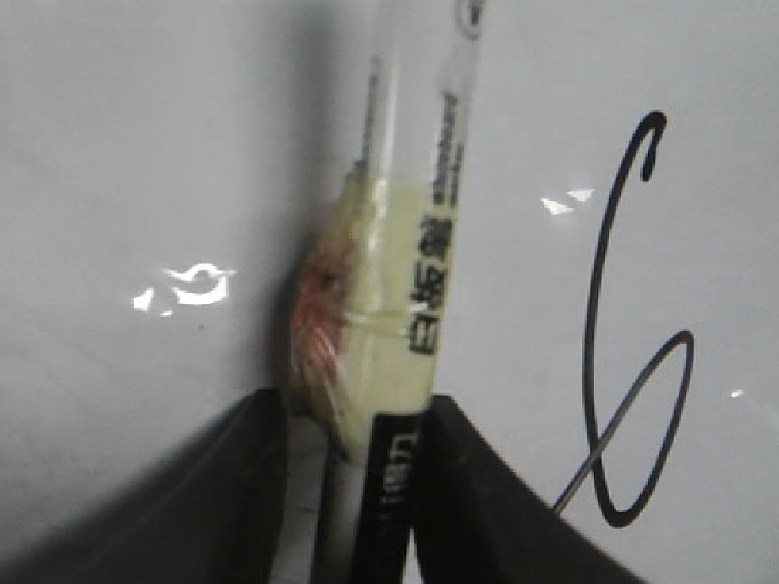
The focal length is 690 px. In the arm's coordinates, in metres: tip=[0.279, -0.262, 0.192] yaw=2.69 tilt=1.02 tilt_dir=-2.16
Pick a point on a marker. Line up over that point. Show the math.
Marker: at (366, 321)
Going straight down, the gripper lands at: (347, 445)
Error right in the picture ≈ -0.006 m, after correcting for the viewing angle (in raw pixels, the point is right of the landing spot)
Error up in the picture ≈ 0.003 m
Picture right, in the arm's axes = (cos(yaw), sin(yaw)) = (cos(2.69), sin(2.69)) = (-0.900, 0.436)
Picture up, in the arm's axes = (-sin(yaw), cos(yaw)) = (-0.436, -0.900)
Move = error right × picture right + error up × picture up = -0.006 × (-0.900, 0.436) + 0.003 × (-0.436, -0.900) = (0.004, -0.005) m
New position = tip + move = (0.279, -0.262) + (0.004, -0.005) = (0.283, -0.267) m
Length of the move = √(0.004² + (-0.005)²) = 0.006 m
Lined up already (within 0.02 m)? 0.006 < 0.02, so yes
